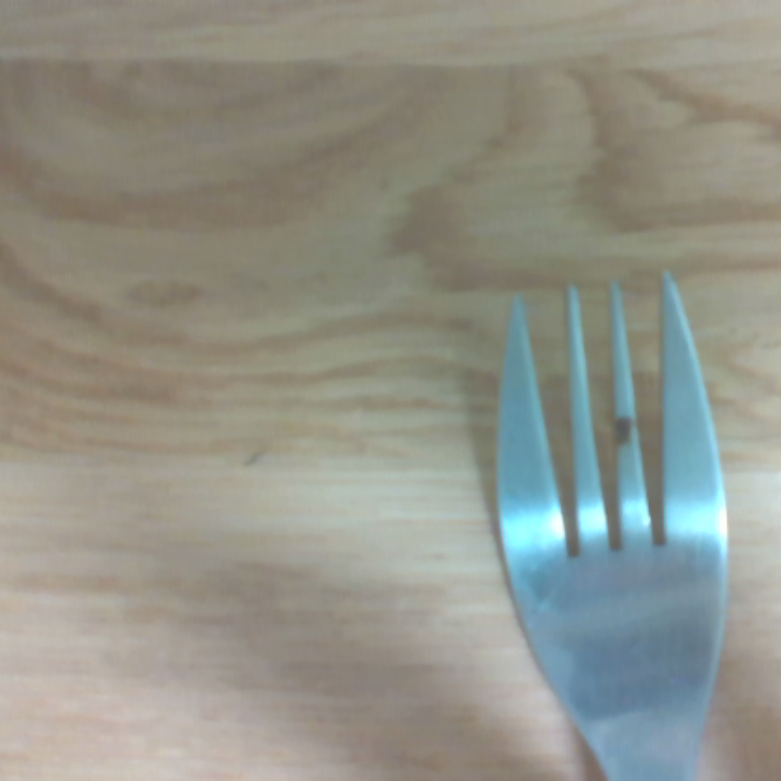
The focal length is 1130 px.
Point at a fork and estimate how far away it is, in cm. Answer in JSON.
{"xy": [623, 617], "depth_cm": 14.2}
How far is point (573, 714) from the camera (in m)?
0.14
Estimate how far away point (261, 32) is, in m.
0.14
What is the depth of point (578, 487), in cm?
14.4
